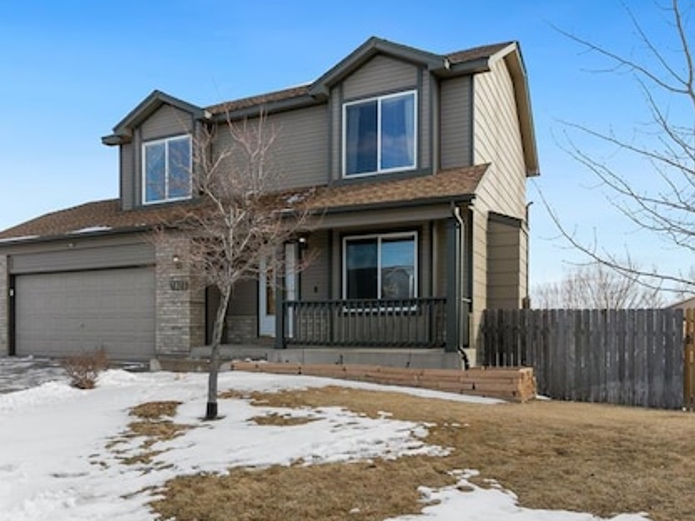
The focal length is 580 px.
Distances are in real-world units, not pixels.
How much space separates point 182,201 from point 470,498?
12.7 metres

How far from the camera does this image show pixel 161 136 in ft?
51.2

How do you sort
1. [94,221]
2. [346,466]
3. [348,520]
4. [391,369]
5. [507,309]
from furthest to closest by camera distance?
[94,221]
[507,309]
[391,369]
[346,466]
[348,520]

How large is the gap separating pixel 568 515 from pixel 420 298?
7.57m

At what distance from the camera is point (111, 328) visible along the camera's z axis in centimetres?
1516

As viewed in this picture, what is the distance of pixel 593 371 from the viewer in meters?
11.4

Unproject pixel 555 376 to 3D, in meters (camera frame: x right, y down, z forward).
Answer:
(3.98, 2.26, 11.64)

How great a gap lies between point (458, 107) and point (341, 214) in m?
3.56

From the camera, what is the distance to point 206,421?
7053 millimetres

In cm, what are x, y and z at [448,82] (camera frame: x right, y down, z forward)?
(216, -388, 1304)

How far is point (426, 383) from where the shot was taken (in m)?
10.4

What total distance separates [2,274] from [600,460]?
1709cm

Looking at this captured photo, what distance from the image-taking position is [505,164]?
1582 centimetres

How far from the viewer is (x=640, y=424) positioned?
738cm

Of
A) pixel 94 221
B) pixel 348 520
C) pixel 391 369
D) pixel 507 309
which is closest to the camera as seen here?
pixel 348 520

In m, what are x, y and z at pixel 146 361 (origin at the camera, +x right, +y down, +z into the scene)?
(-5.26, 2.63, 14.47)

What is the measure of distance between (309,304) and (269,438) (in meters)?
6.37

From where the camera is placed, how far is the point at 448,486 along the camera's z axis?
4633 millimetres

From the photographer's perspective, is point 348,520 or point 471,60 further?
point 471,60

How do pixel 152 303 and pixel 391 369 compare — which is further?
pixel 152 303

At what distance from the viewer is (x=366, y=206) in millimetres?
11579

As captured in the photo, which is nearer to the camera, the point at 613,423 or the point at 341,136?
the point at 613,423

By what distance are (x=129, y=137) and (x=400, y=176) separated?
8335 mm
